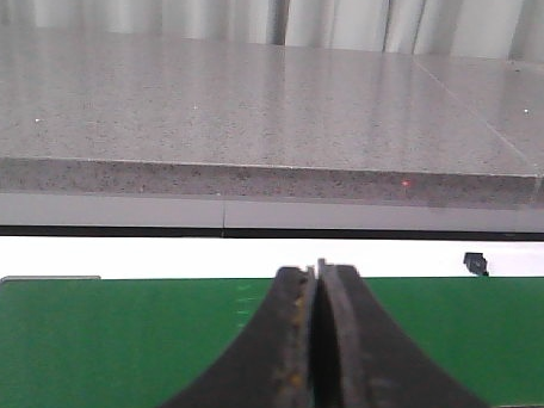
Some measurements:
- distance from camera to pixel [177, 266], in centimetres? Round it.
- 64 cm.
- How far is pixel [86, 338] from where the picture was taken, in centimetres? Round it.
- 44 cm.
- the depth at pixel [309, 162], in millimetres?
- It's 671 mm away.
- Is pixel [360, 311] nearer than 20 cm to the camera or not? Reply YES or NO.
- YES.
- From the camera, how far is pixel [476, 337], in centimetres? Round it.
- Somewhere near 46 cm.
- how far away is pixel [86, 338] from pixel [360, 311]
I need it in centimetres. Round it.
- Looks like 38 cm.
